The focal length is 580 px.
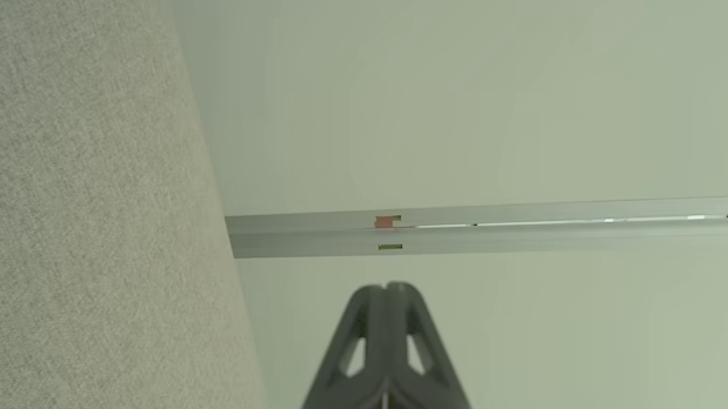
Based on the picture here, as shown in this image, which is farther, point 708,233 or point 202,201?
point 708,233

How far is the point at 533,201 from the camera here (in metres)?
0.635

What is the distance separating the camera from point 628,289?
2.253 feet

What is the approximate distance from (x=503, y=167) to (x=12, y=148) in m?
0.481

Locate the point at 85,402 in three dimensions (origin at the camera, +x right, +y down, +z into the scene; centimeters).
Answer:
(-12.5, 8.9, 24.9)

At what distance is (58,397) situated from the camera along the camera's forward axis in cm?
23.1

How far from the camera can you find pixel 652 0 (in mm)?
540

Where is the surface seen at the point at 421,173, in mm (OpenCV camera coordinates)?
(63, -33, 633)

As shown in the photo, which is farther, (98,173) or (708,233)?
(708,233)

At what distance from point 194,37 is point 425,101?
10.39 inches

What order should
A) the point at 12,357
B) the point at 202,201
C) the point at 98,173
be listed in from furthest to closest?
the point at 202,201 → the point at 98,173 → the point at 12,357

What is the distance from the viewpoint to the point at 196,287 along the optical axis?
39.6cm

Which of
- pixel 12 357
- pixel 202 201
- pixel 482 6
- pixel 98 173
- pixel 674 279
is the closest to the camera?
pixel 12 357

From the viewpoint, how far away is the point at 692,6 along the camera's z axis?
54.0 cm

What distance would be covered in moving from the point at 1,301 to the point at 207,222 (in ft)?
0.721

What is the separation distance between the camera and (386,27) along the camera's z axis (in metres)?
0.575

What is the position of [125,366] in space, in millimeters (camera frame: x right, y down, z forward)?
(-121, 82, 284)

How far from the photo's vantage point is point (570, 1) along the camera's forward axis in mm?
543

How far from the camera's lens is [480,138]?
0.597 meters

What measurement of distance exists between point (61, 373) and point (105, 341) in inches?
1.34

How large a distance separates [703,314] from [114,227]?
0.686 metres

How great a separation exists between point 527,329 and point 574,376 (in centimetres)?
10.5

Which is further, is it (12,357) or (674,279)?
(674,279)
